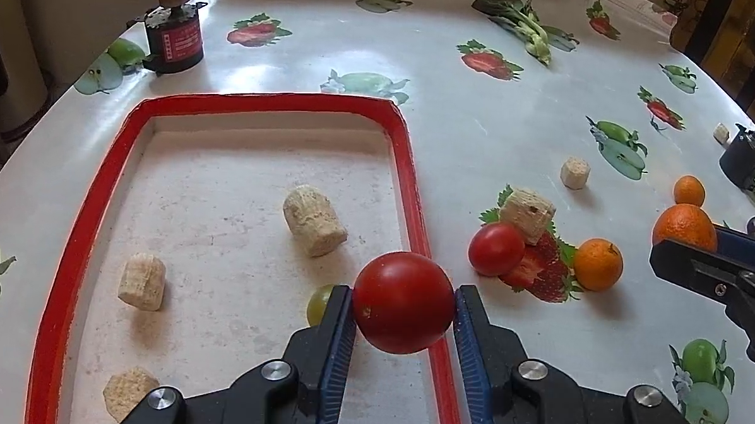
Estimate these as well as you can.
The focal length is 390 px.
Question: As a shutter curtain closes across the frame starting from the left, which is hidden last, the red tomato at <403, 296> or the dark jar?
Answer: The red tomato

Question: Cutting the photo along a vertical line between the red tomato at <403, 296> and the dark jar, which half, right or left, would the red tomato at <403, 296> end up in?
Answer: Right

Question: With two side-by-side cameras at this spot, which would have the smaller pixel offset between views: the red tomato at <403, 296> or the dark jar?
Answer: The dark jar

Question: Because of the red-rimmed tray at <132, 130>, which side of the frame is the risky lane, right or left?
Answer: Left

